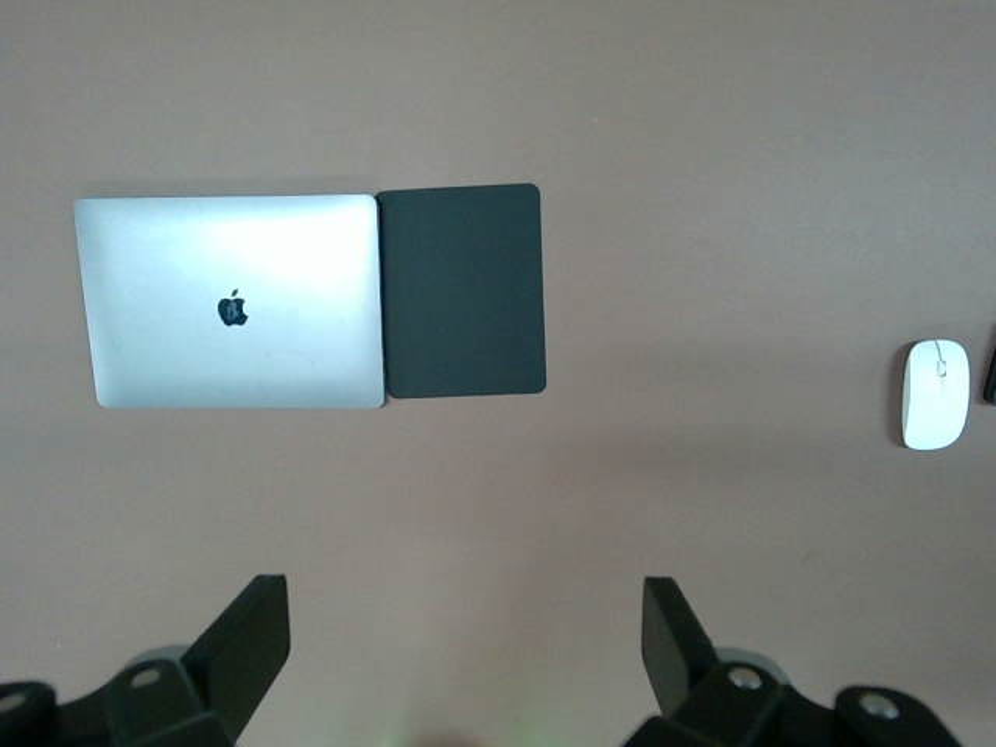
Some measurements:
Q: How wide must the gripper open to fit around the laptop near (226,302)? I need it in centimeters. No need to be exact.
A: About 21 centimeters.
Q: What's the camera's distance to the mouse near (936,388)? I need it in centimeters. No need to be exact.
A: About 59 centimeters.
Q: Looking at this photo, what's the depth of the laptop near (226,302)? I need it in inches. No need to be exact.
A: About 24 inches.
